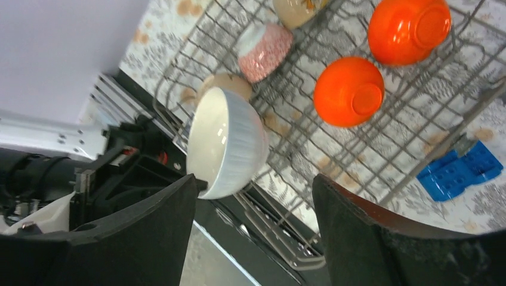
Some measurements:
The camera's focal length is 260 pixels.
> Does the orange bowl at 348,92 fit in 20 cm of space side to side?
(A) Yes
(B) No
(A) Yes
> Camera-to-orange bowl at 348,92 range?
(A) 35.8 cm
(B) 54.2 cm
(A) 35.8 cm
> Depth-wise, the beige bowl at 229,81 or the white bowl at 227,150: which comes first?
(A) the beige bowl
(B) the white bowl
(B) the white bowl
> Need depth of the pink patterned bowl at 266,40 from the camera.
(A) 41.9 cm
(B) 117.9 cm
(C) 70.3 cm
(A) 41.9 cm
